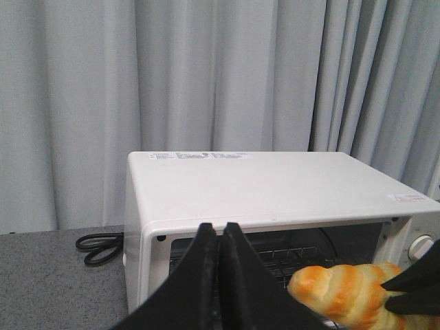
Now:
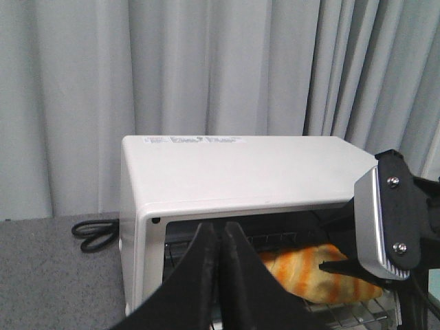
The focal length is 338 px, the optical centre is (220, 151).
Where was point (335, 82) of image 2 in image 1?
[341, 98]
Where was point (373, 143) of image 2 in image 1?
[379, 159]
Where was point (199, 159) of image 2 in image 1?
[204, 174]
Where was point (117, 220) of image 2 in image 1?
[121, 233]
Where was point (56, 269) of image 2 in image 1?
[59, 283]
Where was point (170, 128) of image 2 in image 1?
[175, 142]
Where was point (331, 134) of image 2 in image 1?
[337, 150]
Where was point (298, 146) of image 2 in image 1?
[304, 163]
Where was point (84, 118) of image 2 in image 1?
[91, 132]
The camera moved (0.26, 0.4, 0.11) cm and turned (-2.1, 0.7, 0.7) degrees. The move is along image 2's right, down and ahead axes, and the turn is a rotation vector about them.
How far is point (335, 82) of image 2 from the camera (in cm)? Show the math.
In image 1: (341, 98)
Lens distortion: small
Corrected for the turn = (341, 98) rotated by (2.1, -0.7, -0.7) degrees = (336, 84)
Shift in y = 84 - 82 = 2 px, too small to triangulate
Depth ≈ 74.1 cm
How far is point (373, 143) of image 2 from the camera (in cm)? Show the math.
In image 1: (379, 159)
Lens distortion: small
Corrected for the turn = (379, 159) rotated by (2.1, -0.7, -0.7) degrees = (374, 145)
Shift in y = 145 - 143 = 2 px, too small to triangulate
Depth ≈ 88.1 cm
